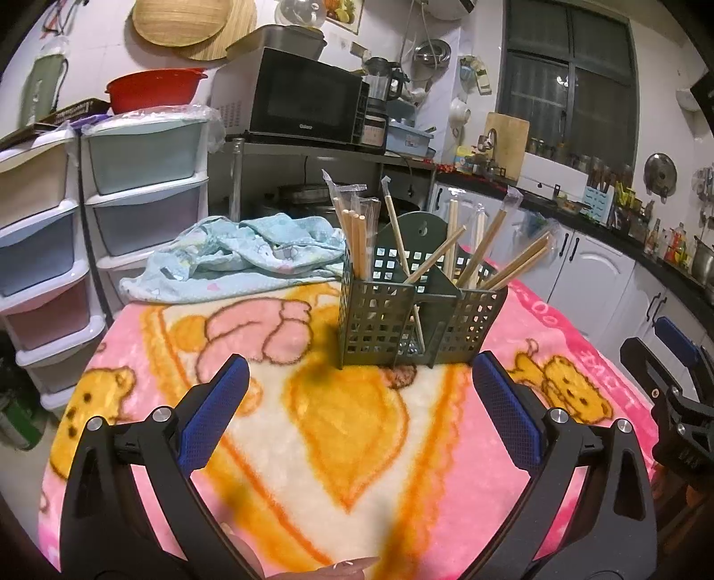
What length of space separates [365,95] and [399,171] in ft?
2.584

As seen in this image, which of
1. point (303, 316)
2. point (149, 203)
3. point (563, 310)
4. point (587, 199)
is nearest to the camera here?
point (303, 316)

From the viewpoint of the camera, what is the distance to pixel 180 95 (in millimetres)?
453

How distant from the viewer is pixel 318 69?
63.7 centimetres

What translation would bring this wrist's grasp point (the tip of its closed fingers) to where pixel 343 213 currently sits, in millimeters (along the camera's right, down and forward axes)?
(-10, -87, 71)

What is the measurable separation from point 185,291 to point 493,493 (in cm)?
45.0

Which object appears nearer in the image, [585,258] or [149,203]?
[149,203]

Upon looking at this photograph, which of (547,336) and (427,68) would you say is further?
(427,68)

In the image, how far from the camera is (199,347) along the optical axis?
0.275 meters

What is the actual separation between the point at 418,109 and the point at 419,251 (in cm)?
178.8

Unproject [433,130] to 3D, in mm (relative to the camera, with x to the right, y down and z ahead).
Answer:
(421, -840, 1298)

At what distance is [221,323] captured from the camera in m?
0.321

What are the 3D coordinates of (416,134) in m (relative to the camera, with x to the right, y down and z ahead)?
(0.308, -0.769, 1.255)

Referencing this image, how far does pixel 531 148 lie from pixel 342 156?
153.4 cm

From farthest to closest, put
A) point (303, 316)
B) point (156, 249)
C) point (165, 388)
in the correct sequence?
point (156, 249), point (303, 316), point (165, 388)

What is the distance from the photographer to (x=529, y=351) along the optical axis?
13.60 inches

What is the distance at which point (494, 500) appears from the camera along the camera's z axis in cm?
15.7

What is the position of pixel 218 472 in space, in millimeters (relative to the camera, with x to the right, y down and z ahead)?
(-109, 148, 158)

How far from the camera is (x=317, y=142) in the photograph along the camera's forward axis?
0.784 m

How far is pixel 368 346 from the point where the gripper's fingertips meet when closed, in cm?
16.1

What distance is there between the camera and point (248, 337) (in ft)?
1.012

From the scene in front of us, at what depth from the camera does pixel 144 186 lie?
478mm

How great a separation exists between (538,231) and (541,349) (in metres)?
0.996

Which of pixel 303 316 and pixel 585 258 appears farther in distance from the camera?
pixel 585 258

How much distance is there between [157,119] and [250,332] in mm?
523

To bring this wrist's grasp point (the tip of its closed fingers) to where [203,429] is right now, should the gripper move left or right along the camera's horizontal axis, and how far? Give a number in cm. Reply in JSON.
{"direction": "left", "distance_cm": 4.6}

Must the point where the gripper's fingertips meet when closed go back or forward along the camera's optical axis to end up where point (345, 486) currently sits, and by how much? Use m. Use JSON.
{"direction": "forward", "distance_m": 0.041}
